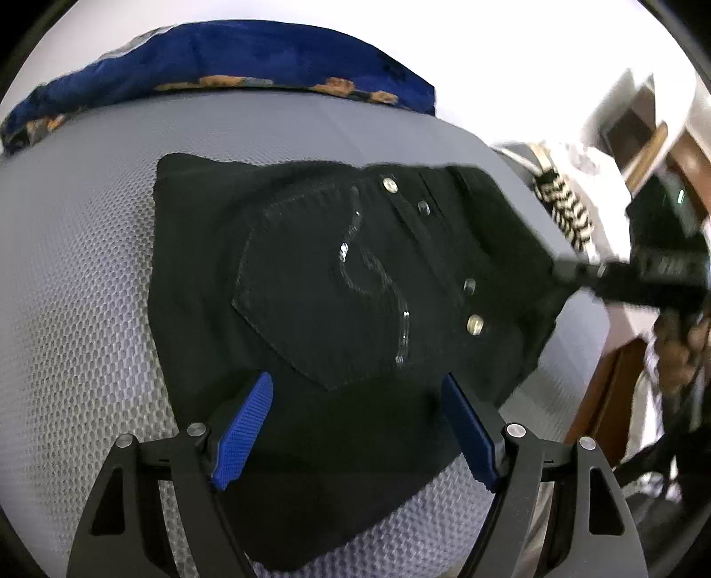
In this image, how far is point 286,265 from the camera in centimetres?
14.0

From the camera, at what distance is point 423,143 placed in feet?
1.243

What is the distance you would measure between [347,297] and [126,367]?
12.9cm

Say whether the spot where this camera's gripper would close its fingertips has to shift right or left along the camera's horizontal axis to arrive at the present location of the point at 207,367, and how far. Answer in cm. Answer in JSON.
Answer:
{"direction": "left", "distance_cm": 6.7}

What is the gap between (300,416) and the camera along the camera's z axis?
0.115m

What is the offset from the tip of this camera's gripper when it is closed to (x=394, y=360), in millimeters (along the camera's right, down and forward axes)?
(20, -4, 9)

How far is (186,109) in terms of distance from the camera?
0.227m

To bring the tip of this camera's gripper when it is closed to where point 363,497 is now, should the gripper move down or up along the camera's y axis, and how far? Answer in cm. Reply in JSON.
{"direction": "down", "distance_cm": 5.6}

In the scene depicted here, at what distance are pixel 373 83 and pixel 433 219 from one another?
35.6cm

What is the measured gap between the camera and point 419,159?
0.337m

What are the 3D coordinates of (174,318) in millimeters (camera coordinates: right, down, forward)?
(-88, 8, 111)

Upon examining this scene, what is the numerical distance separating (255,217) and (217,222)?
2.2cm

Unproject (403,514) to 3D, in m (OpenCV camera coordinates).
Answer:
(0.027, 0.120, 0.118)

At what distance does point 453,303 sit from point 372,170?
111 millimetres

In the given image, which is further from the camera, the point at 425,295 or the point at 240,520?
the point at 425,295

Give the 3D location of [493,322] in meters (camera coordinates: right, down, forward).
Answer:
(0.094, 0.015, 0.171)

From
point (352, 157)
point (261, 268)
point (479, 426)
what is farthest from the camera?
point (352, 157)

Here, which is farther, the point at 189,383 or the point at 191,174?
the point at 191,174

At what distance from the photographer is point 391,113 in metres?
0.409

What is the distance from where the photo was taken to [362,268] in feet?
0.510

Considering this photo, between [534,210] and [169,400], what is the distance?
0.630m

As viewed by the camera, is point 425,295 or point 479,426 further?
point 425,295

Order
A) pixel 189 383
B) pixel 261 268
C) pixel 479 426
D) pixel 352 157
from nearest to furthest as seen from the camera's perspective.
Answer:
1. pixel 479 426
2. pixel 189 383
3. pixel 261 268
4. pixel 352 157

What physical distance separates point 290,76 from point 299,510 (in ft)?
1.549

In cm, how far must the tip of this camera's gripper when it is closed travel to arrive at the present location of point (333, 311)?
3.3

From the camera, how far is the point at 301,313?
13.4 centimetres

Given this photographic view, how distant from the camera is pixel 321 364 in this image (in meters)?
0.128
